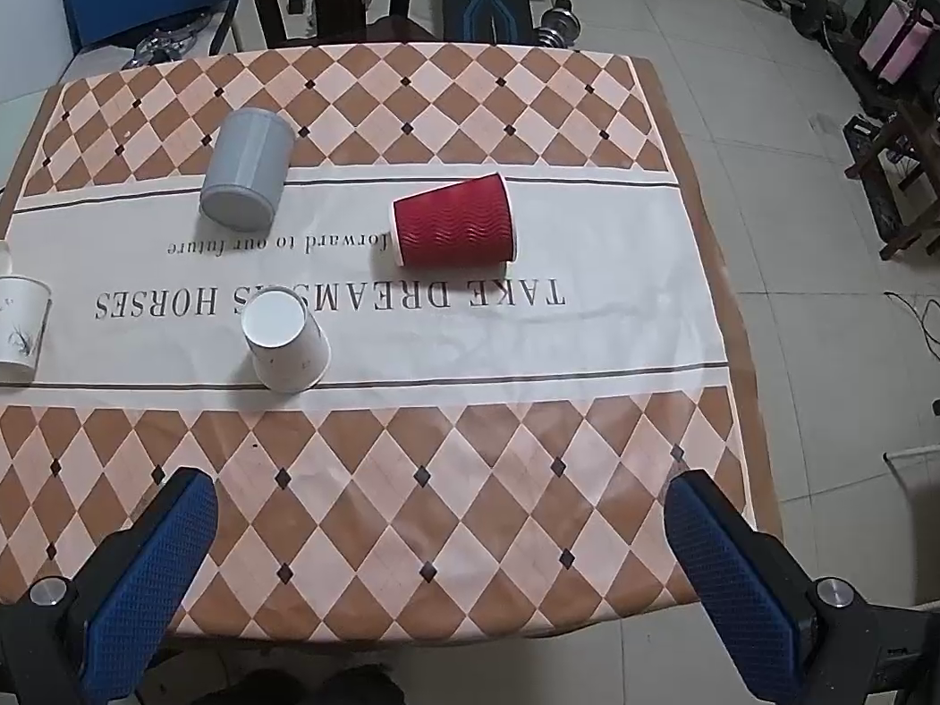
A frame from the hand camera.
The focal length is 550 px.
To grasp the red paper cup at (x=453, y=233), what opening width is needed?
About 4.2 inches
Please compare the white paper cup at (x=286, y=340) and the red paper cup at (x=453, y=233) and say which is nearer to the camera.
The white paper cup
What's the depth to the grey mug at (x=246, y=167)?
About 19.1 inches
